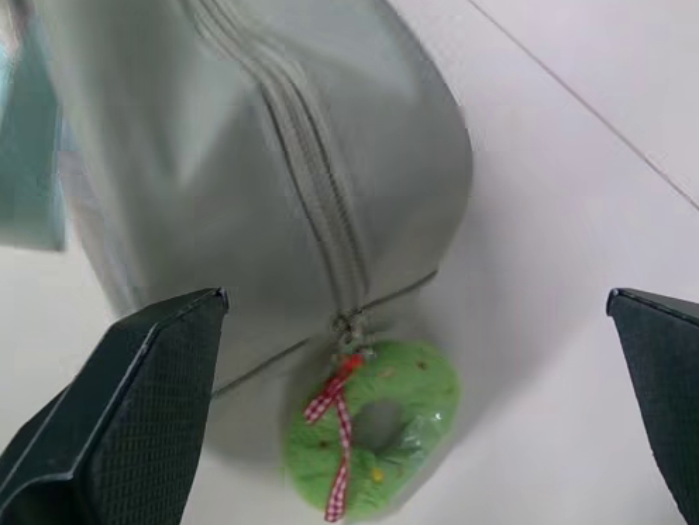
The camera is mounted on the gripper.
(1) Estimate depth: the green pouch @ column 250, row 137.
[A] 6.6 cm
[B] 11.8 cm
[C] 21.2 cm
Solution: B
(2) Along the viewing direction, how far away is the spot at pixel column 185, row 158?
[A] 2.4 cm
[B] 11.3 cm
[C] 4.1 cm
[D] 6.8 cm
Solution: B
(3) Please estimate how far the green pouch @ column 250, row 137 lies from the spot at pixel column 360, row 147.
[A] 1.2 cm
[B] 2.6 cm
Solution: B
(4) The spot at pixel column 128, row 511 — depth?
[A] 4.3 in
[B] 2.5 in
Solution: B
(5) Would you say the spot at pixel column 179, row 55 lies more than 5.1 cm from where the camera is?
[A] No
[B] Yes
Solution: B
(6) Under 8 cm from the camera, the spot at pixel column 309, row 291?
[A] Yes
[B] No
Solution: B
